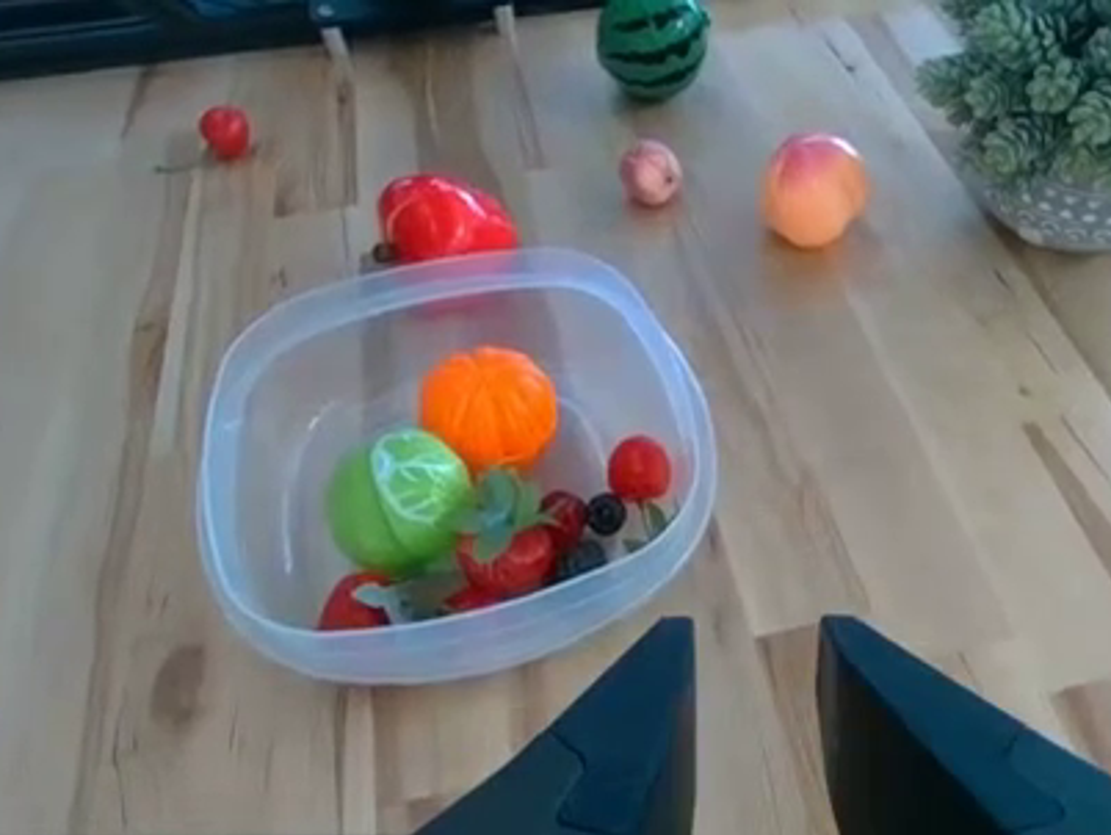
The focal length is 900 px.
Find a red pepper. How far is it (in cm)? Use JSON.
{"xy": [440, 219], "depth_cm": 38.9}
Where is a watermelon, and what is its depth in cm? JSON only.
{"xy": [661, 59], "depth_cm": 49.7}
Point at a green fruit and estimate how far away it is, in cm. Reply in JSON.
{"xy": [399, 485], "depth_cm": 29.5}
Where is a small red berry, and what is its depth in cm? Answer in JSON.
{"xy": [639, 474], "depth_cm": 33.1}
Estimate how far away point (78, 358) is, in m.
0.403
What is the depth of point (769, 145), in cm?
50.5
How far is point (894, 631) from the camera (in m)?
0.319
